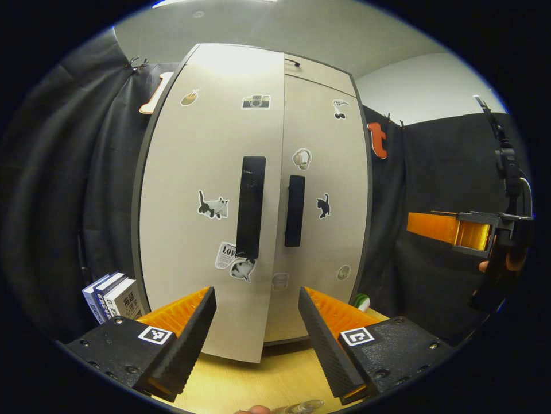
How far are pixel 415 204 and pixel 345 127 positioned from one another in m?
0.766

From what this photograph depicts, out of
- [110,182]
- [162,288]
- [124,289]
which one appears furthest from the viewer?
[110,182]

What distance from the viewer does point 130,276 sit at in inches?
17.18

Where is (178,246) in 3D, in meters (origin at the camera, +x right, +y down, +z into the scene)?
(-0.158, 0.074, 0.263)

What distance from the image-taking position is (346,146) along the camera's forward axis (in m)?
0.388

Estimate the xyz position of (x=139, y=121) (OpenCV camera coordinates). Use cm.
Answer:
(-58.2, -43.1, 55.2)

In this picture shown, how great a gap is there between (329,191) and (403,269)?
887mm

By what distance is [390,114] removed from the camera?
0.883 m

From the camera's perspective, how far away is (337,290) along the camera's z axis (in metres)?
0.392

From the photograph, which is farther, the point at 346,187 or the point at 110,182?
the point at 110,182

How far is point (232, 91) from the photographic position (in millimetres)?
269

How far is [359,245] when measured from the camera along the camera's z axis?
404 millimetres

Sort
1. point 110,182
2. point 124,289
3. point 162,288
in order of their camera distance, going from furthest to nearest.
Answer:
1. point 110,182
2. point 124,289
3. point 162,288

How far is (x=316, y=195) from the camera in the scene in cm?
36.4

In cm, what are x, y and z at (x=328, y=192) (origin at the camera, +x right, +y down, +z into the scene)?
(11.0, -3.5, 37.2)

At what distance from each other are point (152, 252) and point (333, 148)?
0.435 metres

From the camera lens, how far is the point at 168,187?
0.875 ft

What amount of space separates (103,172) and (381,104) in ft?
5.387

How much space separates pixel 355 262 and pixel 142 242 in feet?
1.529

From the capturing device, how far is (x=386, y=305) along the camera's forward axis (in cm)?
85.5

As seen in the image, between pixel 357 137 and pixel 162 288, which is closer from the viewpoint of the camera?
pixel 162 288

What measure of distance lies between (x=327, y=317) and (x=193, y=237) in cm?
23.6
